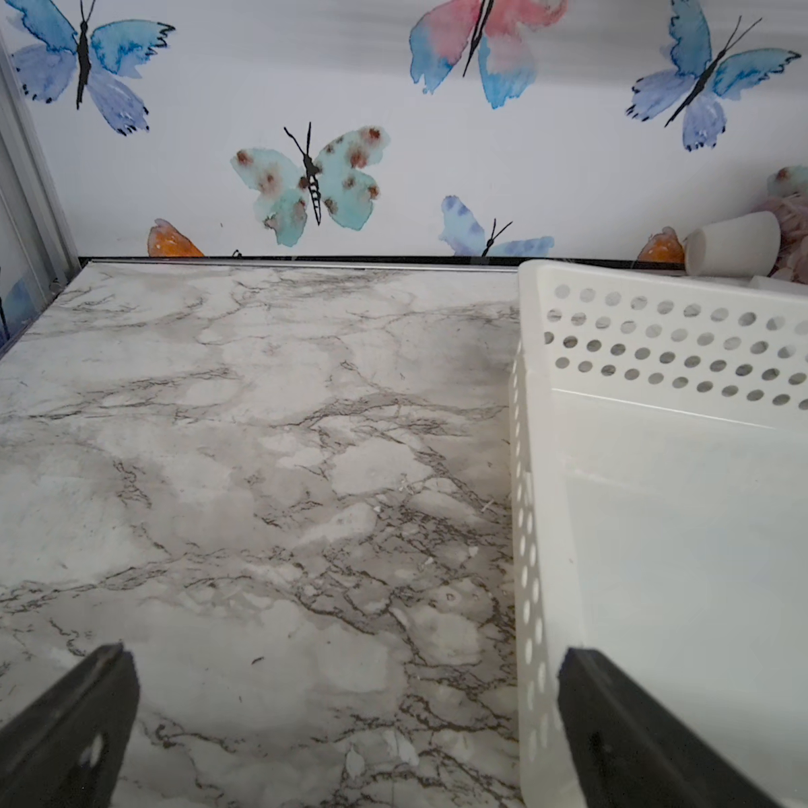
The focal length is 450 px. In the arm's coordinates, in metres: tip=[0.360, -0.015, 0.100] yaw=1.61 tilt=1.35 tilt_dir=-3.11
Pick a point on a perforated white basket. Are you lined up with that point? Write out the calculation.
Perforated white basket: pixel (750, 469)
Going straight down, the gripper lands at: (336, 794)
Gap right in the picture ≈ 0.235 m
Gap up in the picture ≈ 0.138 m
Picture right, in the arm's axes = (cos(yaw), sin(yaw)) = (cos(1.61), sin(1.61)) = (-0.039, 0.999)
Picture up, in the arm's axes = (-sin(yaw), cos(yaw)) = (-0.999, -0.039)
Move = gap right · picture right + gap up · picture up = 0.235 · (-0.039, 0.999) + 0.138 · (-0.999, -0.039) = (-0.147, 0.229) m
New position = tip + move = (0.360, -0.015) + (-0.147, 0.229) = (0.213, 0.214) m
Distance to move = √((-0.147)² + 0.229²) = 0.272 m
Lined up (within 0.02 m)? 0.272 ≥ 0.02, so no
